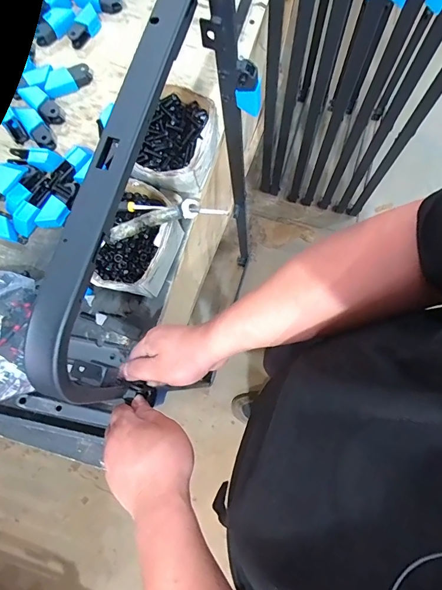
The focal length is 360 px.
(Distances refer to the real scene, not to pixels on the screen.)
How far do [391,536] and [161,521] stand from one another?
20.6cm

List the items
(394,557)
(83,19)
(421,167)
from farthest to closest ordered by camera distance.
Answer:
1. (421,167)
2. (83,19)
3. (394,557)

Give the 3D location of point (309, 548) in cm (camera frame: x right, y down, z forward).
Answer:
(5.7, 16.3, 23.3)

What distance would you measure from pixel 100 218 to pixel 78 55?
2.034ft

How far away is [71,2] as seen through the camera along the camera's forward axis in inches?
28.12

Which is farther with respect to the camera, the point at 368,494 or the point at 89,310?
the point at 89,310

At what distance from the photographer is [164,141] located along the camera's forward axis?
0.598 m

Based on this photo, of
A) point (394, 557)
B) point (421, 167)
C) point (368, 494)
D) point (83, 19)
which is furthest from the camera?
point (421, 167)

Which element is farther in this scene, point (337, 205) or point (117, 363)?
point (337, 205)

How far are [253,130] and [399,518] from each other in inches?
53.78

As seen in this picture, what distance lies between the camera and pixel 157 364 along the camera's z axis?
41.3 centimetres

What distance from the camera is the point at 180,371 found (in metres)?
0.415

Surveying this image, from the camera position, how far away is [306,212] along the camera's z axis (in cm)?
144.6

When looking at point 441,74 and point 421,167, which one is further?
point 421,167

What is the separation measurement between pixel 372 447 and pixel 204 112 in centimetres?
56.3

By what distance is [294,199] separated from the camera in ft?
4.681

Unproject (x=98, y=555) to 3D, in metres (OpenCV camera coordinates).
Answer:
(-0.411, 0.870, 1.214)

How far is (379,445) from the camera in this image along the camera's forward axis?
22.9 cm

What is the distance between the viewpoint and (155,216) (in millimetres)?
531

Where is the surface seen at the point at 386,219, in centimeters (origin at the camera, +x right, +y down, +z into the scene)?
(14.4, -6.6, 31.7)

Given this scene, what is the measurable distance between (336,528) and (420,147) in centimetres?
167.8

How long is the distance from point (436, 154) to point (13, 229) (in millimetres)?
1640

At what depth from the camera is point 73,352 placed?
576 mm
